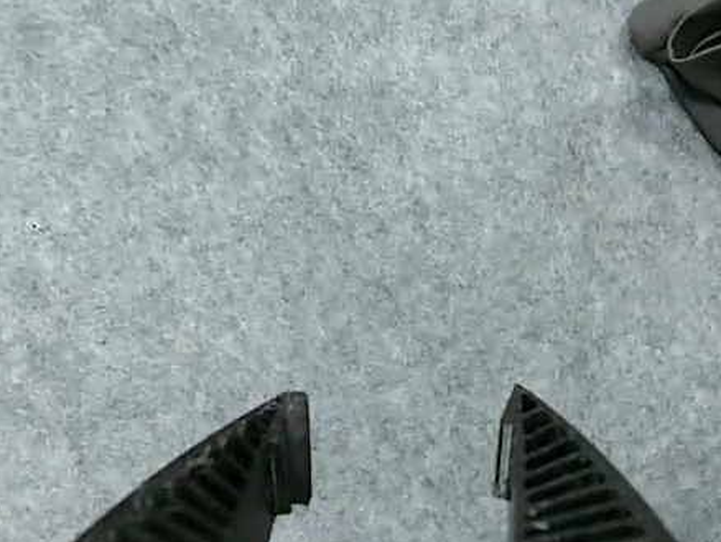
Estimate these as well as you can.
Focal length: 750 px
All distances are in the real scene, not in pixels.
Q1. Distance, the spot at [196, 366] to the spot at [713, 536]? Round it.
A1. about 9 in

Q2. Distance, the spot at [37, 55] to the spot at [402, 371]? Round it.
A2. about 8 in

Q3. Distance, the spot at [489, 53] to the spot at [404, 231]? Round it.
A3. about 4 in

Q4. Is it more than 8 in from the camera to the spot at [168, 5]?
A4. yes

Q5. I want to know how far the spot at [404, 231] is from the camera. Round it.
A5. about 13 in

